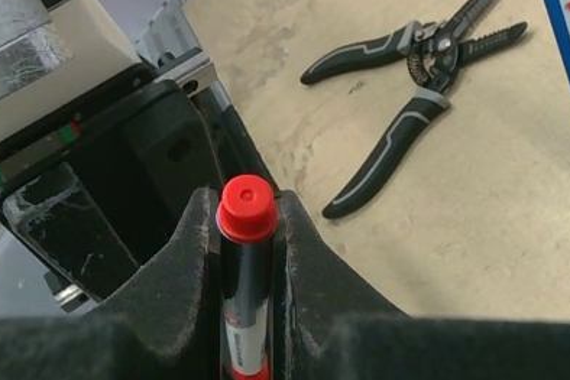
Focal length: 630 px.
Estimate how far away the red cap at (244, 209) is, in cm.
10.9
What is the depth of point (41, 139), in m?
0.18
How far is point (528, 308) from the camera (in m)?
0.28
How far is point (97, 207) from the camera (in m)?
0.17
